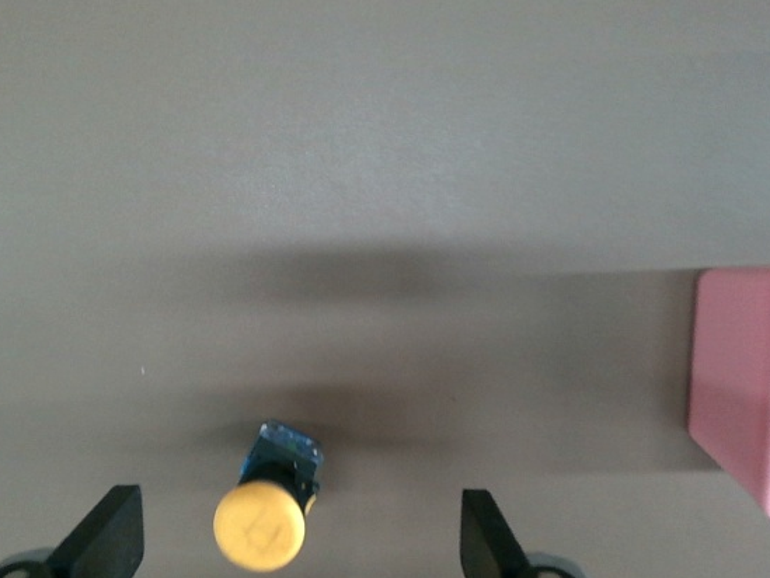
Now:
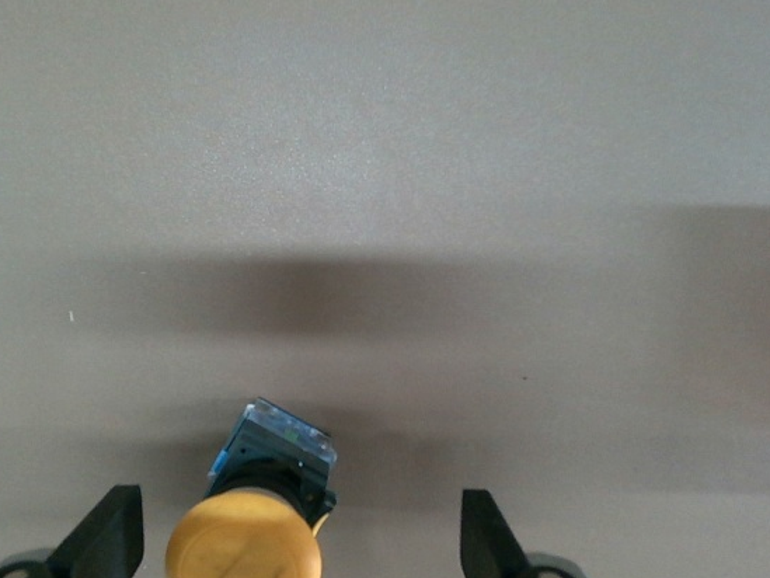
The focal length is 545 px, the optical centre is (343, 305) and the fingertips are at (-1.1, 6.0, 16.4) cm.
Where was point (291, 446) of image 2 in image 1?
[290, 454]
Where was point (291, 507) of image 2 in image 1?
[287, 493]
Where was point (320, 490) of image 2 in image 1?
[309, 480]
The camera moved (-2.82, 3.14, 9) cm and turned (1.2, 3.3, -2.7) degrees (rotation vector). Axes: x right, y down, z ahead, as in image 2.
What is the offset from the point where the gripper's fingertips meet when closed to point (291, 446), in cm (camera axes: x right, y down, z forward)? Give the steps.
In image 1: (290, 454)
Lens distortion: small
Without the rotation = (290, 454) rotated by (-1.2, -3.3, 2.7) degrees = (250, 464)
Parallax in x = 250 - 291 = -41 px
Pixels from centre = 250 - 343 = -93 px
Depth = (focal length × move right - pixels from centre × move ahead) / parallax = (545 × (-2.82) - (-93) × 9) / (-41) = (-1536.9 - (-837)) / (-41) = -699.9 / (-41) = 17.1 cm
Right of the camera = (x - centre x) × depth / focal length = (291 - 343) × 17.1 / 545 = -1.6 cm
Down from the camera = (y - centre y) × depth / focal length = (446 - 305) × 17.1 / 545 = 4.4 cm
Offset = (right, down, depth) - fingertips = (-1.6, 4.4, 17.1) - (-1.1, 6.0, 16.4) = (-0.5, -1.6, 0.7) cm
Between the fingers? maybe
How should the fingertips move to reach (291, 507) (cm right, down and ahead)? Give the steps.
In image 1: (287, 493)
Lens distortion: small
Without the rotation = (287, 493) rotated by (-1.2, -3.3, 2.7) degrees = (245, 504)
Parallax in x = 245 - 291 = -46 px
Pixels from centre = 245 - 343 = -98 px
Depth = (focal length × move right - pixels from centre × move ahead) / parallax = (545 × (-2.82) - (-98) × 9) / (-46) = (-1536.9 - (-882)) / (-46) = -654.9 / (-46) = 14.2 cm
Right of the camera = (x - centre x) × depth / focal length = (291 - 343) × 14.2 / 545 = -1.4 cm
Down from the camera = (y - centre y) × depth / focal length = (507 - 305) × 14.2 / 545 = 5.3 cm
Offset = (right, down, depth) - fingertips = (-1.4, 5.3, 14.2) - (-1.1, 6.0, 16.4) = (-0.3, -0.7, -2.2) cm
Between the fingers? yes
